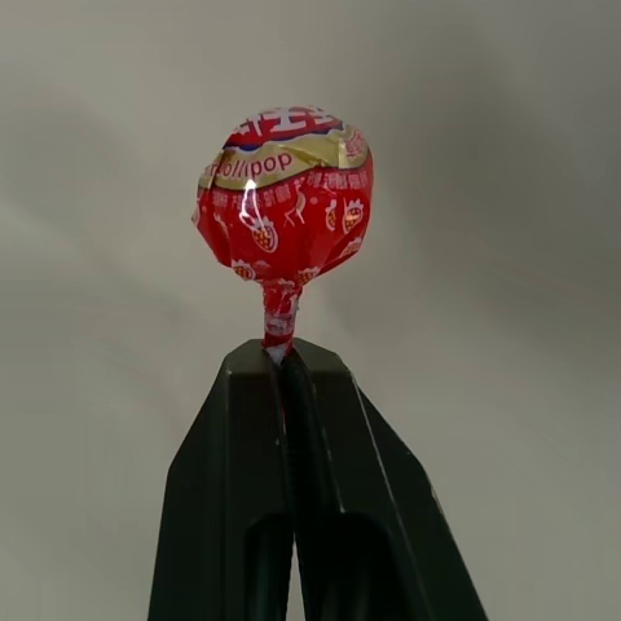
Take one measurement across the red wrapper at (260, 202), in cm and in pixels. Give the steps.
Actual span ≈ 2.8 cm
Endpoints: (207, 165), (342, 261)
Apparent span = sqrt((342 - 207)^2 + (261 - 165)^2) = 166 px
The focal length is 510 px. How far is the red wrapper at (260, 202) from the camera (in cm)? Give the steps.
Depth = focal length * actual span / apparent span = 510 * 2.8 / 166 = 8.6 cm
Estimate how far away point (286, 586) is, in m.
0.062
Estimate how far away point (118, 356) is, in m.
0.141
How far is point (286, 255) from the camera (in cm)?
8.1
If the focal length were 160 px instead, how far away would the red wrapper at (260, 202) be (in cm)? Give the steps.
Depth = focal length * actual span / apparent span = 160 * 2.8 / 166 = 2.7 cm
